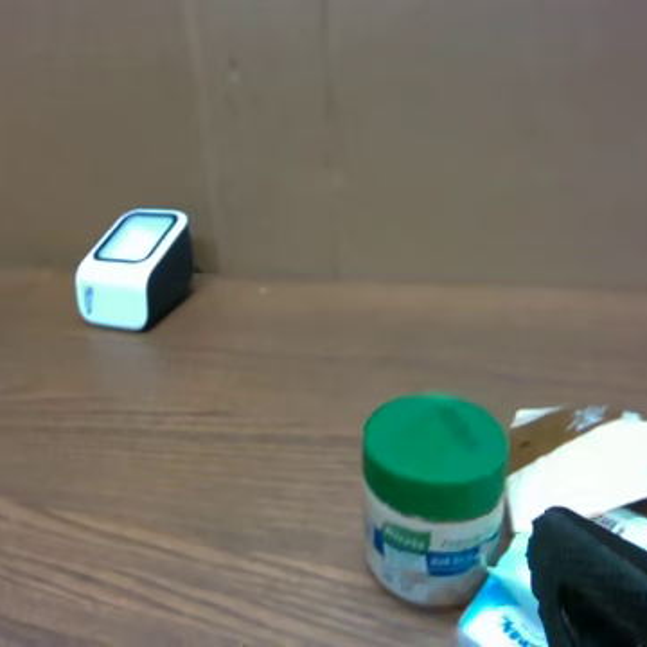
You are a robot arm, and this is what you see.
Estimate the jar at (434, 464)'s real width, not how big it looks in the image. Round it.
6 centimetres
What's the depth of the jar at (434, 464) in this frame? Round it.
25 centimetres
